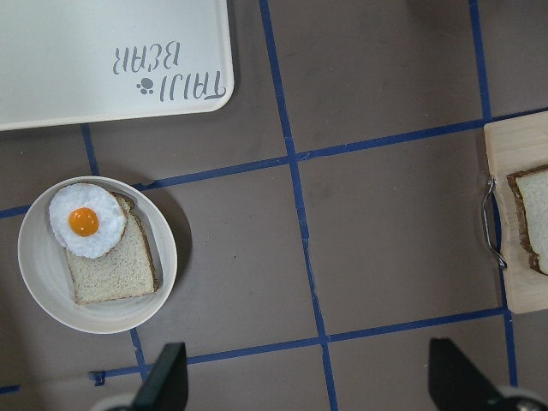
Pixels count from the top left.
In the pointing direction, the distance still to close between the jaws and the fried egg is 0.317 m.
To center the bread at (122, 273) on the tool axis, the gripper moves 0.204 m left and 0.064 m down.
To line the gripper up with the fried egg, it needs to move 0.238 m left.
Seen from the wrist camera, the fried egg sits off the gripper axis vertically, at 0.012 m up.
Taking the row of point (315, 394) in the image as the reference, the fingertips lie above it.
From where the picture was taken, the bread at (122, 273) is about 0.497 m away.
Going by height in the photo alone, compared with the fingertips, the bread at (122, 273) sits higher.
